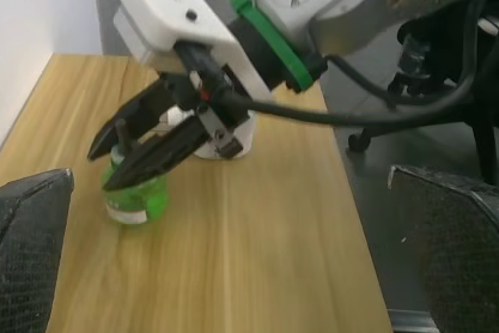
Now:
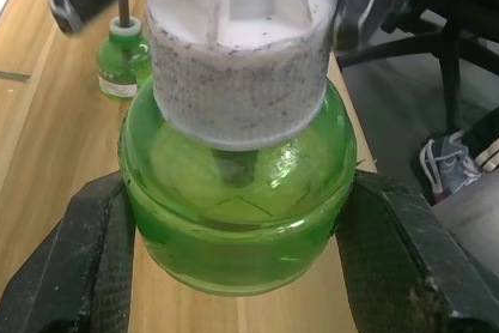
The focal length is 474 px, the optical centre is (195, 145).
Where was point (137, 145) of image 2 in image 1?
moved
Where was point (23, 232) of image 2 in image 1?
out of view
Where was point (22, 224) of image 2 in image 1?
out of view
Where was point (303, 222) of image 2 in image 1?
moved
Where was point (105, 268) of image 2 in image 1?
on the gripper
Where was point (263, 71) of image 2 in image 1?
moved
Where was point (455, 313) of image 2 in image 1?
on the gripper
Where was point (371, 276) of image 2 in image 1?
on the gripper
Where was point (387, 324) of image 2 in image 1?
on the gripper
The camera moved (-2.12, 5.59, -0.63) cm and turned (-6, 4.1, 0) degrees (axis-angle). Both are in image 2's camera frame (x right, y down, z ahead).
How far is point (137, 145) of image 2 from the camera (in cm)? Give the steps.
Match in image 1: it moved, so can't triangulate
Depth ≈ 7.9 cm
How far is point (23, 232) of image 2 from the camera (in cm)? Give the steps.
Match in image 1: out of view, so can't triangulate
Depth ≈ 25.7 cm
